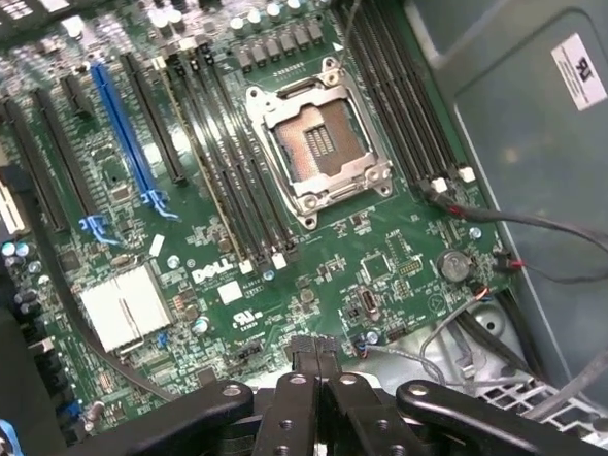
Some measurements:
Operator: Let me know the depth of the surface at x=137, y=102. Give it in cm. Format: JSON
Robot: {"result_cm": 26.6}
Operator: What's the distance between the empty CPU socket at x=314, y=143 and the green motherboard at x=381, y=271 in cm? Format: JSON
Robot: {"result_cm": 9.8}
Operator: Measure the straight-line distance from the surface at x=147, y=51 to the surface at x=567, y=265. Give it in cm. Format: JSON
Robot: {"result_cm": 29.5}
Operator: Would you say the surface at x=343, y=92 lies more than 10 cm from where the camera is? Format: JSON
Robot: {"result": true}
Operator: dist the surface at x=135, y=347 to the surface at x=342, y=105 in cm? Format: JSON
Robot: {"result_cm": 21.0}
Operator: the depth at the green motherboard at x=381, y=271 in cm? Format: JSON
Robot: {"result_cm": 27.7}
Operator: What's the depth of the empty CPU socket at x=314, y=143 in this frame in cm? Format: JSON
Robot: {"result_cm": 27.3}
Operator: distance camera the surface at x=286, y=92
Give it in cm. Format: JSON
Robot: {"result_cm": 27.0}
